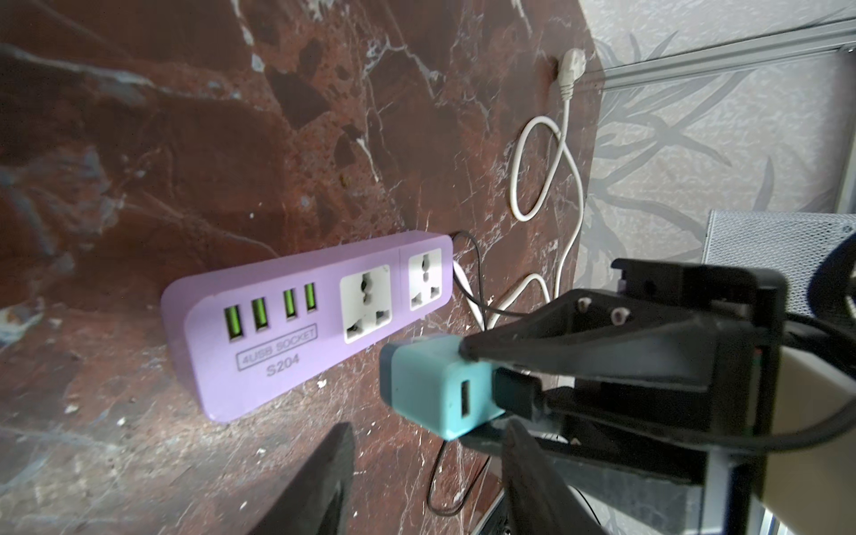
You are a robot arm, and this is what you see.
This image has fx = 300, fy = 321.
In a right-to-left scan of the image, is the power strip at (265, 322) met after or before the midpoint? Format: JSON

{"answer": "after"}

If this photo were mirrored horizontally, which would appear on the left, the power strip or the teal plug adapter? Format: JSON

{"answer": "the teal plug adapter"}

